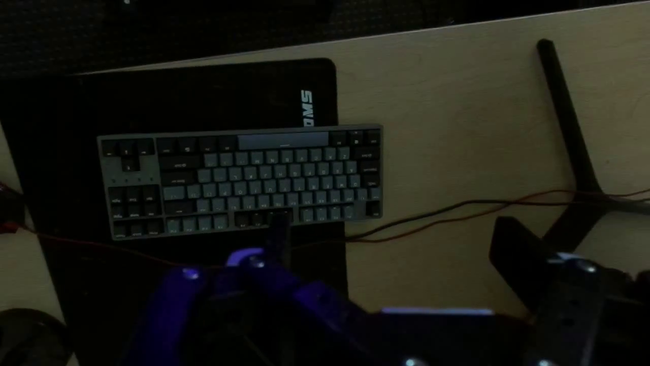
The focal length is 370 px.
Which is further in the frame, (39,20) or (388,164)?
(39,20)

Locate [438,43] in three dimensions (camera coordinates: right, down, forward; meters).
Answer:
(0.153, -0.191, 0.504)

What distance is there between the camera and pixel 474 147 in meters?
0.558

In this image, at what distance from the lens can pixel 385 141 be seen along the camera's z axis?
529 mm

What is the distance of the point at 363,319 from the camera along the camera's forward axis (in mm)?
85

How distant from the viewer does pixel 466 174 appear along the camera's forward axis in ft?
1.868

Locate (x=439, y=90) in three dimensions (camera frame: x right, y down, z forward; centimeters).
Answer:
(16.0, -13.2, 52.3)

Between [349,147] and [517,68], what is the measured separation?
0.893ft

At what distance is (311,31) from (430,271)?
0.926m

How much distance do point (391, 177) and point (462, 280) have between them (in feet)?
0.764

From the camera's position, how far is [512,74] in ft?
1.759

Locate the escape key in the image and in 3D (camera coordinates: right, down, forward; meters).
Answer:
[373,209], at (0.067, 0.034, 0.523)

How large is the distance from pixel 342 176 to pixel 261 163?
4.30 inches

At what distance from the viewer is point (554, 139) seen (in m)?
0.579

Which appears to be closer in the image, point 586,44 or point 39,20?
point 586,44

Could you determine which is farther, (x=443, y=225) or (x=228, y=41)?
(x=228, y=41)

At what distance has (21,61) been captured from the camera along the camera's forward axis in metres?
1.108

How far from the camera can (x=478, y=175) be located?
1.879 ft
